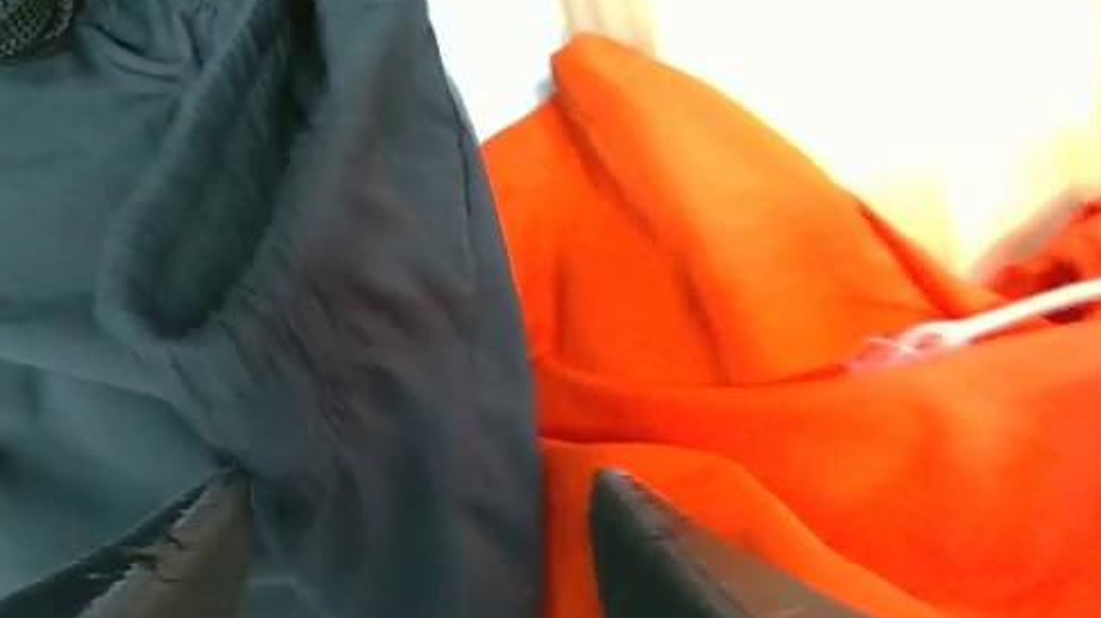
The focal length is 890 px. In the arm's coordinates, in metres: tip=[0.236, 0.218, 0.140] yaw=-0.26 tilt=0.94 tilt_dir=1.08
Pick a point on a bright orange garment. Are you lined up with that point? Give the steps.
Bright orange garment: at (705, 281)
Spot straight below the gripper: (302, 452)
Error right in the picture ~ 0.103 m
Error up in the picture ~ 0.048 m
Picture right, in the arm's axes = (cos(yaw), sin(yaw)) = (cos(-0.26), sin(-0.26)) = (0.966, -0.257)
Picture up, in the arm's axes = (-sin(yaw), cos(yaw)) = (0.257, 0.966)
Move = error right * picture right + error up * picture up = 0.103 * (0.966, -0.257) + 0.048 * (0.257, 0.966) = (0.112, 0.020) m
Goal = tip + move = (0.236, 0.218) + (0.112, 0.020) = (0.348, 0.238) m
Distance to move = sqrt(0.112**2 + 0.020**2) = 0.114 m
Lined up (within 0.02 m)? 0.114 >= 0.02, so no
